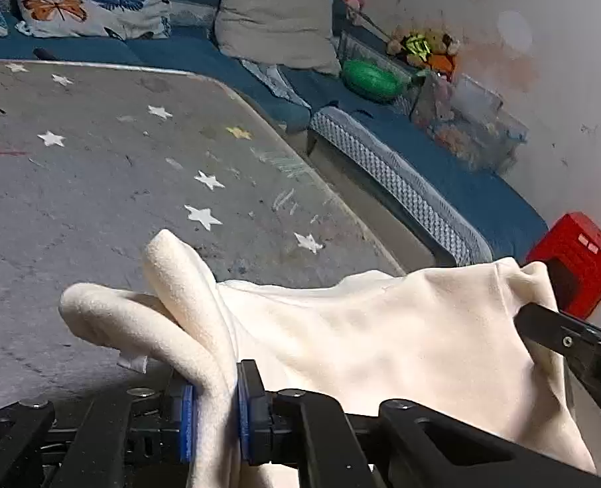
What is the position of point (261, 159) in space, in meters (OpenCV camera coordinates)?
(-0.038, -0.085, 0.490)

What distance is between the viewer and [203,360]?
0.137m

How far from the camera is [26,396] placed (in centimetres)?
19.8

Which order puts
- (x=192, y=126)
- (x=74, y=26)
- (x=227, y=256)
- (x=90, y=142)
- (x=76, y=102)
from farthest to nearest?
(x=74, y=26), (x=192, y=126), (x=76, y=102), (x=90, y=142), (x=227, y=256)

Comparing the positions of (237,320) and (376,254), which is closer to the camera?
(237,320)

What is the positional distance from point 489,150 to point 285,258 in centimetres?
173.6

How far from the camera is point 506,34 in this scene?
194.5cm

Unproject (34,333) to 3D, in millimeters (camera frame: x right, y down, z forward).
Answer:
(-137, 47, 227)

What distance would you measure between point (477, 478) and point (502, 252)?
1567mm

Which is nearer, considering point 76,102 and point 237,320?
point 237,320

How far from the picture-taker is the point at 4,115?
0.365 meters

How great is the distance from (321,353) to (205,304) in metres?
0.064

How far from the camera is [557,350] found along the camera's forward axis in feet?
0.682

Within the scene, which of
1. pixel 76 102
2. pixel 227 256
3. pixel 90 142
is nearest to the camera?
pixel 227 256

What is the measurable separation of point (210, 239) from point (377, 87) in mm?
1875

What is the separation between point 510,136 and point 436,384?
6.241ft

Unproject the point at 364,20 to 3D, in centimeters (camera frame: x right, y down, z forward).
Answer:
(36.4, -114.2, 234.1)

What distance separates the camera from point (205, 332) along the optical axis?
0.148 m

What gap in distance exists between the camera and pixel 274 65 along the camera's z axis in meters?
1.975

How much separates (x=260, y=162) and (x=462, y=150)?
5.325ft

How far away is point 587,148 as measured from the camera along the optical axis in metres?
1.749

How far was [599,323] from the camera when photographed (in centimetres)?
175.2

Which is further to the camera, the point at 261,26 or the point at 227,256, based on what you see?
the point at 261,26
